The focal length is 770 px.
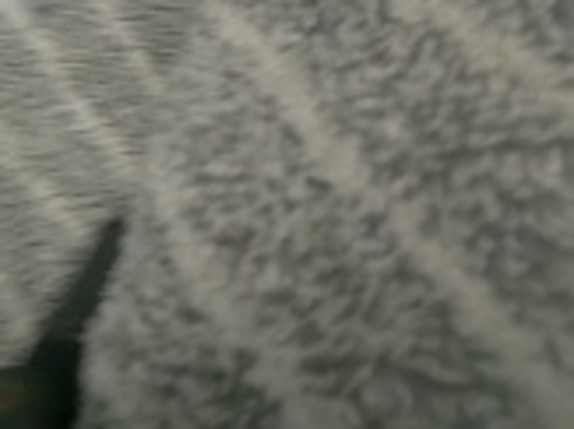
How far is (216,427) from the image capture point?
0.070 meters

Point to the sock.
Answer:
(417, 237)

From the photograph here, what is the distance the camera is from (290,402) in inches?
2.71

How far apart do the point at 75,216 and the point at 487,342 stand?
0.199 ft

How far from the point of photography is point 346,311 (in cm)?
7.0

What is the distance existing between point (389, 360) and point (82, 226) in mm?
52

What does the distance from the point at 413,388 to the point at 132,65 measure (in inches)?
2.83

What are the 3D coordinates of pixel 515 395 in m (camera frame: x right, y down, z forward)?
(0.020, 0.016, 0.066)

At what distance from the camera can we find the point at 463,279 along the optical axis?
69mm

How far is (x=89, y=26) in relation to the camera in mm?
121

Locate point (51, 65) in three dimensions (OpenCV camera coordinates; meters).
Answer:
(-0.036, -0.023, 0.117)

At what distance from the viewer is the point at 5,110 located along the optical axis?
0.373ft

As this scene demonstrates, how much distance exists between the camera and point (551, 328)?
2.65 inches

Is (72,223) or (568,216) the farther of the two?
(72,223)

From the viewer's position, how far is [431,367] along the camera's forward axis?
0.221 ft
